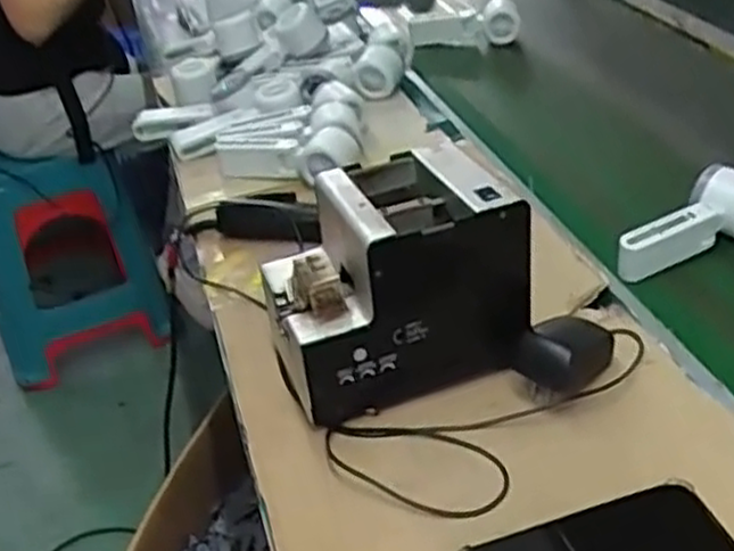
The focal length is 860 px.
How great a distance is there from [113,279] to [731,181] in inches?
77.24

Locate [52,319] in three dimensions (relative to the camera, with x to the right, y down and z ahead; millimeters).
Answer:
(-805, 112, 2225)

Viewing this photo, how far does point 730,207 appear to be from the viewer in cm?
80.4

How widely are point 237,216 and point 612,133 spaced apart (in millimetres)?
712

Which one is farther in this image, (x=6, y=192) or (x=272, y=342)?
(x=6, y=192)

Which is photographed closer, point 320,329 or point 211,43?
point 320,329

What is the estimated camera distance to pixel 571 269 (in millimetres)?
765

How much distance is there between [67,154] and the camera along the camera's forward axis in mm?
2232

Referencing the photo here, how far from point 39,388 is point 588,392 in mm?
1919

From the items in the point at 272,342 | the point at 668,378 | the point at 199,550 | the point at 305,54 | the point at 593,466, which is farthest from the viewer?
the point at 305,54

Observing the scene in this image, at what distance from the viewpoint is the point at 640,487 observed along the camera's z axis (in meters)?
0.557

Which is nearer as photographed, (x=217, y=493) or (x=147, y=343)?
(x=217, y=493)

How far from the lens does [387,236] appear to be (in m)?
0.593

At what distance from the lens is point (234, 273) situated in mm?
845

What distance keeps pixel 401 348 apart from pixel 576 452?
0.479 feet

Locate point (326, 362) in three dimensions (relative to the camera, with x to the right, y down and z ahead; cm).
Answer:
(-3.0, 6.3, 62.4)

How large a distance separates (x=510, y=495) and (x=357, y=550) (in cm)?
11.1

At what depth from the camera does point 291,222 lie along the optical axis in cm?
92.0

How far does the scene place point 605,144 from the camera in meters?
1.390

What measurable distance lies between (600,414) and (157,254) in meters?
1.956

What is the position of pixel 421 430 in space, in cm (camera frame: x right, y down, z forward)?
(4.1, 11.7, 64.5)

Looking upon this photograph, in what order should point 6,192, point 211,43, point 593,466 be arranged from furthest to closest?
point 6,192 > point 211,43 > point 593,466

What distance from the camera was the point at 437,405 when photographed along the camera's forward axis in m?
0.658
